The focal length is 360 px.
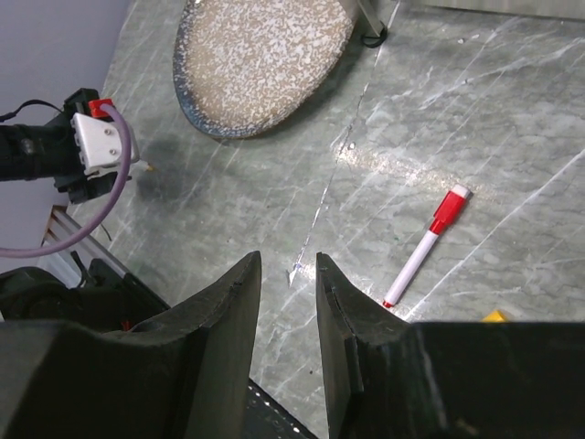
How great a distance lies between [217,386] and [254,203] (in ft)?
1.04

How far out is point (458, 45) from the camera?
0.29 m

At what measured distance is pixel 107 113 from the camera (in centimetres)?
35.6

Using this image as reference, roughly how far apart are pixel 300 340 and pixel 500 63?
288mm

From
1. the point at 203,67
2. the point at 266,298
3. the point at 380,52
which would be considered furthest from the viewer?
the point at 203,67

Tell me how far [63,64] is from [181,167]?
32.7 cm

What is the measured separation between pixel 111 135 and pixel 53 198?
411 millimetres

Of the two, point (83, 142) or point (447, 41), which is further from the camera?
point (83, 142)

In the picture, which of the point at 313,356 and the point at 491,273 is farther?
the point at 313,356

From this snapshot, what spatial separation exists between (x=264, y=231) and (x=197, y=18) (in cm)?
30.9

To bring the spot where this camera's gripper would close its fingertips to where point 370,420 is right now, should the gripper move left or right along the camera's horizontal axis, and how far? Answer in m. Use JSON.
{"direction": "right", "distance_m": 0.017}

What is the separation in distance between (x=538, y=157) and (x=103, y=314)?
495mm

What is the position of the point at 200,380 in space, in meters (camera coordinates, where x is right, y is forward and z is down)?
(-0.019, 0.069, 0.031)

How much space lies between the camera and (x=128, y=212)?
531mm

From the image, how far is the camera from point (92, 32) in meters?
0.61

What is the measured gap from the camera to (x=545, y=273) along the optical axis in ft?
0.79

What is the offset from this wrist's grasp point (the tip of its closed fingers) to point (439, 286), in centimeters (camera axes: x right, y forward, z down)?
(11.3, 12.7, 3.5)

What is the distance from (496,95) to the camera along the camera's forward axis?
0.884 ft

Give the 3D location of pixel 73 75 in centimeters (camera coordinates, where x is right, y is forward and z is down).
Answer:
(-38.6, 60.7, -24.3)

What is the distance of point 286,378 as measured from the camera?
1.129 feet

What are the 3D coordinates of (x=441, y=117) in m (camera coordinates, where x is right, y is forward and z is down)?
(0.116, 0.291, -0.081)

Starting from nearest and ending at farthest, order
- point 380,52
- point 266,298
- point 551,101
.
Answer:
point 551,101 < point 380,52 < point 266,298

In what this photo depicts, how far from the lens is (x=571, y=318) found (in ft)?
0.75

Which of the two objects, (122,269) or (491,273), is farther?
(122,269)

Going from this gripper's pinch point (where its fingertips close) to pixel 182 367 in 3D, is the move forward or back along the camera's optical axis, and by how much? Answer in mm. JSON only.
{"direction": "back", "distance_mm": 91}

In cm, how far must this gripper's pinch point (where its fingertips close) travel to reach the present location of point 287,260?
21.2

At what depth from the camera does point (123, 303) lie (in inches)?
19.01
